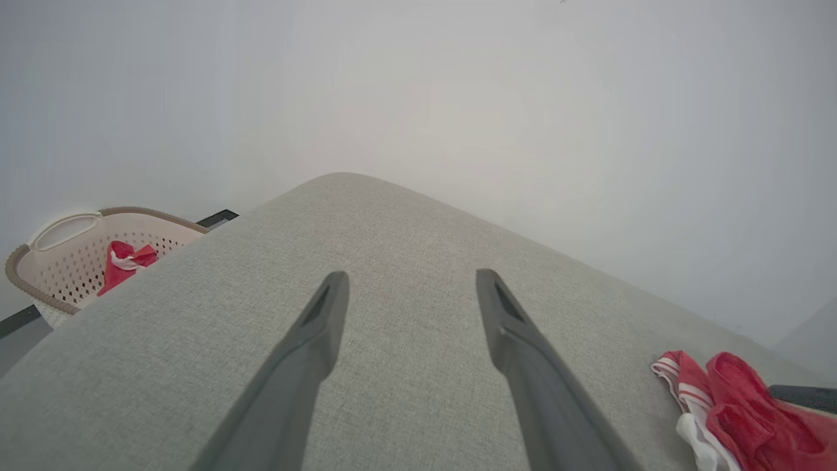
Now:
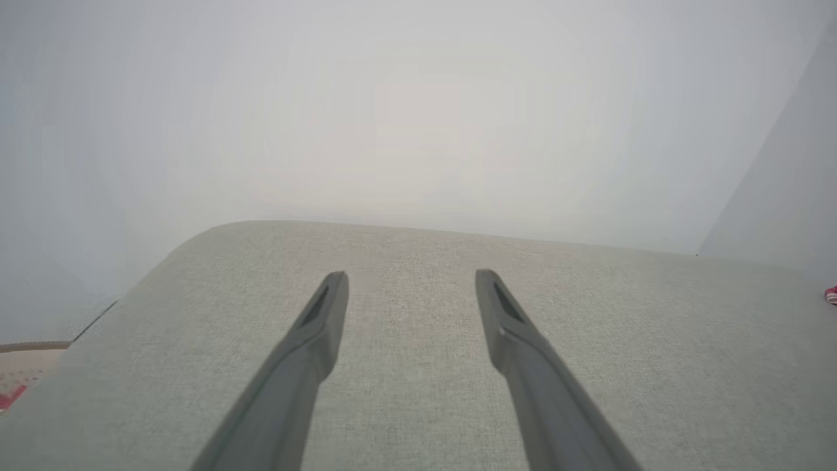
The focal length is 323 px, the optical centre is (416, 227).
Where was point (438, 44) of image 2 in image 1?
[583, 74]
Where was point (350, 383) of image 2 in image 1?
[451, 317]
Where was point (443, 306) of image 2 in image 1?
[530, 293]
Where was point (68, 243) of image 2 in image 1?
[213, 148]
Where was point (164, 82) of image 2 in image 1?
[339, 43]
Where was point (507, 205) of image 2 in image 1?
[591, 239]
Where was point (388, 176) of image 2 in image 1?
[491, 177]
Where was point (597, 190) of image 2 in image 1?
[687, 254]
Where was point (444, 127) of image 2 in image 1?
[559, 149]
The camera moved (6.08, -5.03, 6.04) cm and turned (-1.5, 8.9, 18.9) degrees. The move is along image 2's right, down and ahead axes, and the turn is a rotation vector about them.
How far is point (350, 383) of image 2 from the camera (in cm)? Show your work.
In image 1: (451, 317)
Lens distortion: small
Without the rotation = (451, 317) rotated by (1.5, -8.9, -18.9) degrees = (427, 299)
Disparity in y = 299 - 383 = -84 px
Pixels from centre = 299 - 227 = 72 px
Depth = (focal length * move down - pixels from centre * move ahead) / disparity = (323 * (-5.03) - 72 * 6.04) / (-84) = (-1624.69 - 434.88) / (-84) = -2059.57 / (-84) = 24.5 cm
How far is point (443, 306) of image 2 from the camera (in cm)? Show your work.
In image 1: (530, 293)
Lens distortion: small
Without the rotation = (530, 293) rotated by (1.5, -8.9, -18.9) degrees = (490, 251)
Disparity in y = 251 - 306 = -55 px
Pixels from centre = 251 - 227 = 24 px
Depth = (focal length * move down - pixels from centre * move ahead) / disparity = (323 * (-5.03) - 24 * 6.04) / (-55) = (-1624.69 - 144.96) / (-55) = -1769.65 / (-55) = 32.2 cm
